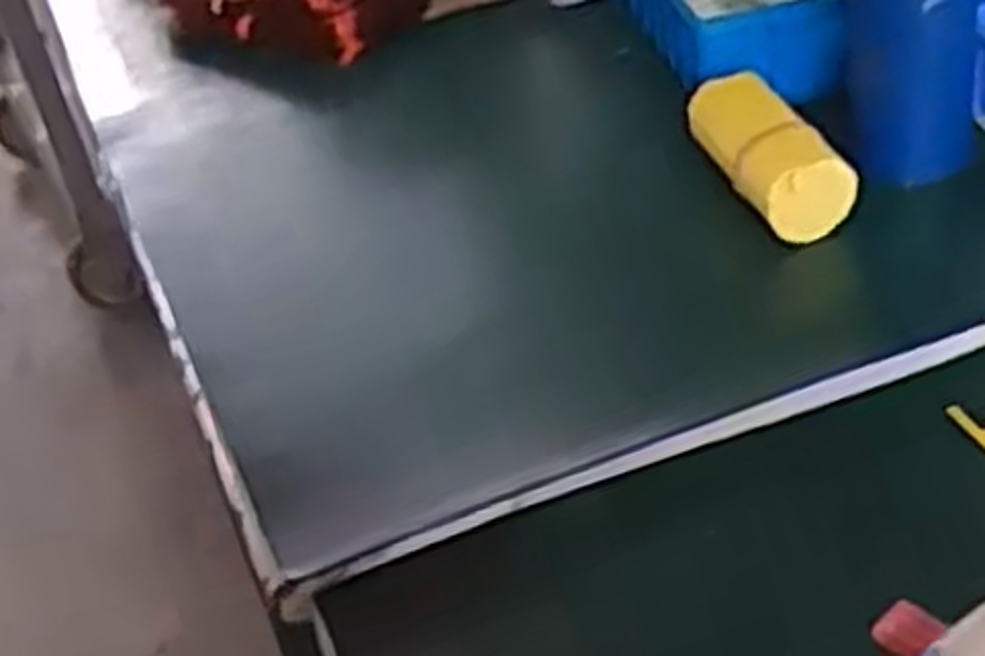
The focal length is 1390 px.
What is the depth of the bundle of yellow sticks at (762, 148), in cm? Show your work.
Edges: (702, 83), (839, 228)
Actual size: about 10.1 cm
Size in pixels = sqrt((839 - 702)^2 + (228 - 83)^2) = 199 px
Distance from the camera = focal length * actual size / size in pixels = 1390 * 10.1 / 199 = 70.5 cm
